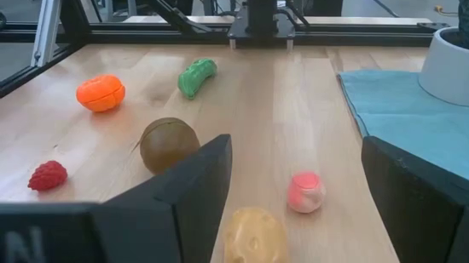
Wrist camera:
Question: Along the approach direction, how far is the red strawberry past the fingertips? A rough figure will do.
Answer: 111mm.

Question: Tell me the sideways distance I'd have to cover to line up with the red strawberry. A rough figure will do.
Answer: Left: 208mm.

Question: What's the vertical misalignment between the gripper heading and the red strawberry, seen in the wrist cam? A rough figure will do.
Answer: Down: 86mm.

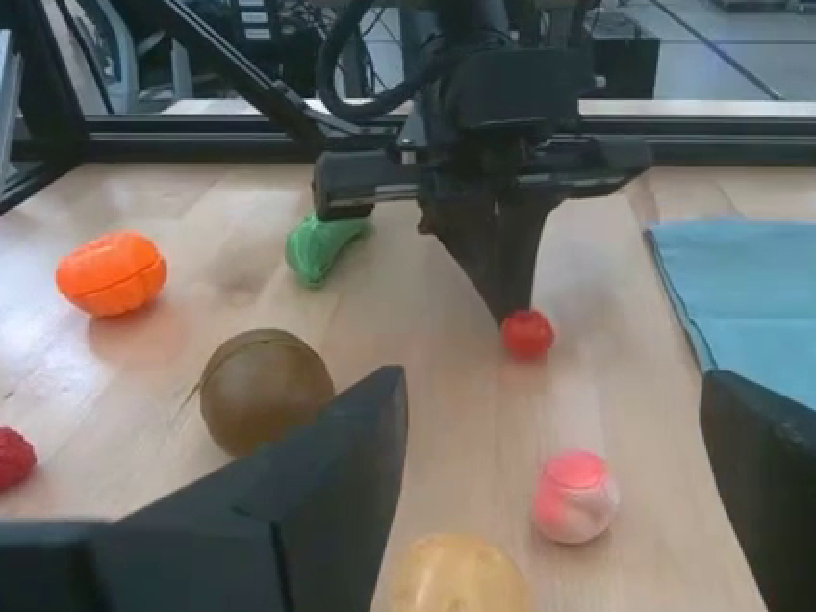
Question: Along the approach direction, how far is the round red toy tomato located at (528, 331) past the fingertips? A rough figure will do.
Answer: 193mm.

Question: Tell me the sideways distance I'd have to cover to line up with the tan potato located at (459, 599). A rough figure will do.
Answer: Left: 22mm.

Question: What's the vertical misalignment between the gripper heading and the tan potato located at (459, 599), seen in the wrist cam? A rough figure will do.
Answer: Down: 85mm.

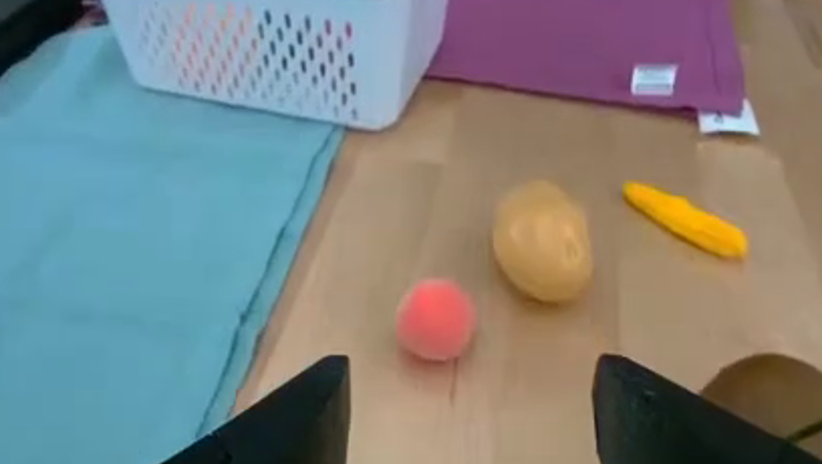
Question: Along the approach direction, how far is the small pink-red ball located at (434, 311) past the fingertips? A rough figure will do.
Answer: 131mm.

